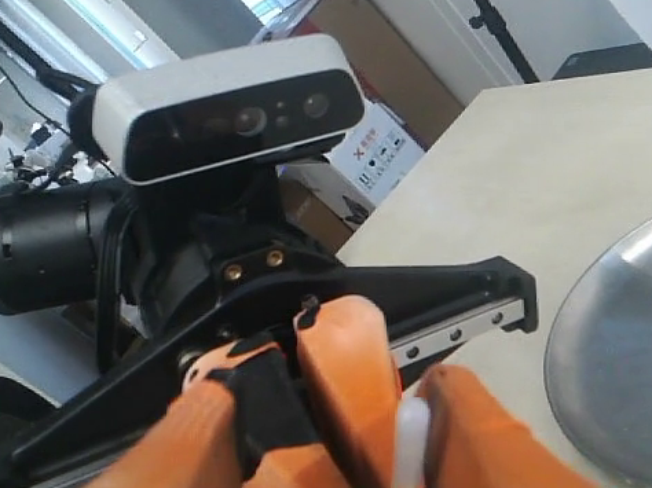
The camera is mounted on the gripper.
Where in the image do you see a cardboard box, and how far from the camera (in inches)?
x=370, y=32, 96.1 inches
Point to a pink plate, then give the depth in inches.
pink plate not visible
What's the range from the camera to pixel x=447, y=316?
approx. 8.3 inches
